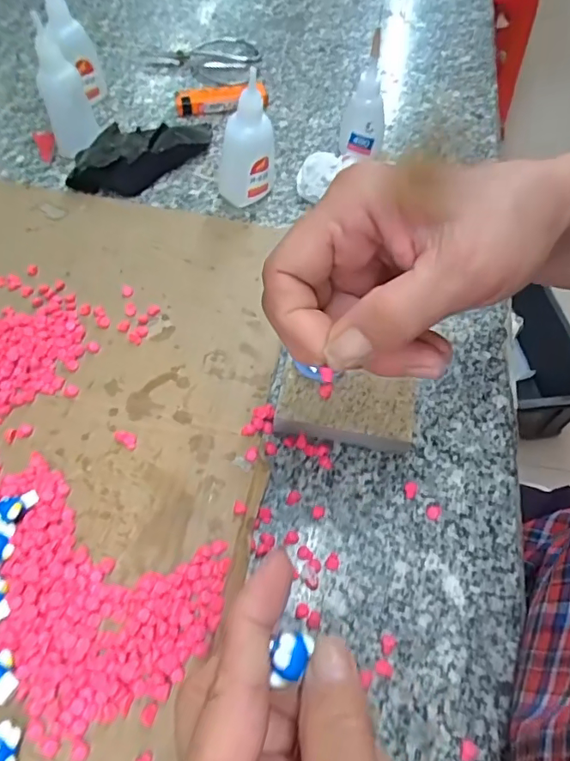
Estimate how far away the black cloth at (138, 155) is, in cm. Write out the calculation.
Edge pixels: (65, 184), (210, 125)
Actual size ≈ 12.3 cm
Size in pixels = sqrt((210 - 65)^2 + (184 - 125)^2) = 157 px
Focal length ≈ 500 px
Depth = focal length * actual size / size in pixels = 500 * 12.3 / 157 = 39.2 cm
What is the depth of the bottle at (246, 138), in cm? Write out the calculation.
Edge pixels: (255, 67), (243, 208)
Actual size ≈ 9.9 cm
Size in pixels = sqrt((255 - 243)^2 + (208 - 67)^2) = 142 px
Depth = focal length * actual size / size in pixels = 500 * 9.9 / 142 = 34.9 cm
